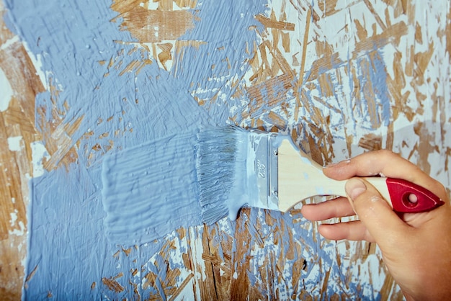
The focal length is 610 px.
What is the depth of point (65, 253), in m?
0.484
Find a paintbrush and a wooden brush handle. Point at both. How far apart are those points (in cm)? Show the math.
Paintbrush: at (276, 176), depth ~ 49.7 cm
Wooden brush handle: at (315, 184), depth ~ 48.1 cm
Offset across the image ~ 3.0 cm
Depth offset = 49.7 - 48.1 = 1.6 cm
Distance = sqrt(offset across the image**2 + depth offset**2) = sqrt(3.0**2 + 1.6**2) = 3.4 cm
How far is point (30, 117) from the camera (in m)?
0.470
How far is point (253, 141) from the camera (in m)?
0.507
